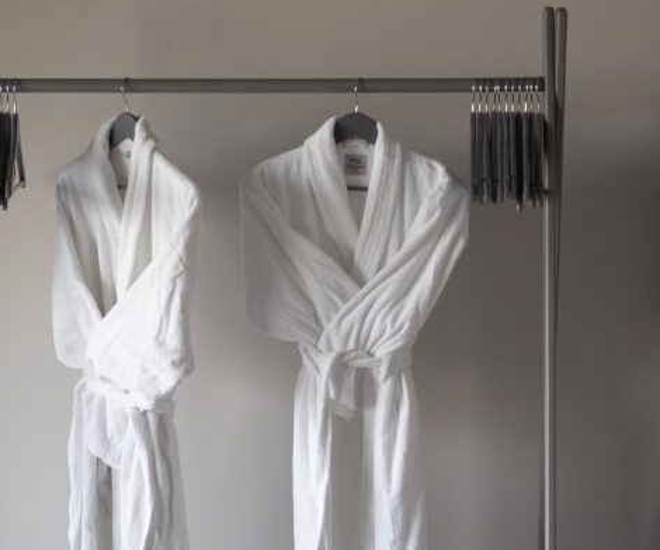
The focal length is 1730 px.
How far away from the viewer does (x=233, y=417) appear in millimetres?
4055

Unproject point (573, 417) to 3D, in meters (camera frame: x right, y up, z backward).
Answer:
(0.57, -0.33, -4.02)

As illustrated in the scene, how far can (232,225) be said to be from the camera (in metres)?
4.00

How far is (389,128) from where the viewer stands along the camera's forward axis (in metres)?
3.99

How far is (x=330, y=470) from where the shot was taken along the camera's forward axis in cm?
367

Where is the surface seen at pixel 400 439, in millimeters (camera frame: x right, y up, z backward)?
(149, -347, -3629)

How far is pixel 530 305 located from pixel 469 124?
0.48 m

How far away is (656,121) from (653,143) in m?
0.05

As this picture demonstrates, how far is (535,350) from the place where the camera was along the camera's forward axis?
402cm

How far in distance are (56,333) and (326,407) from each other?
594 mm

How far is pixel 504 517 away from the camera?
159 inches

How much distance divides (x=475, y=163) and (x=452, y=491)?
0.87 metres

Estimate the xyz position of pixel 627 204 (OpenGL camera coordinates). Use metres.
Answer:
(0.69, 0.16, -3.98)

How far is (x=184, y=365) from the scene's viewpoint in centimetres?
358

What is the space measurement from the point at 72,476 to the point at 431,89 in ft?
3.68

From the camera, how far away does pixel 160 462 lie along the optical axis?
11.9ft

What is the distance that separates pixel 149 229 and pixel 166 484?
1.77 ft

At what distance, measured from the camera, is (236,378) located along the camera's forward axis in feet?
13.3
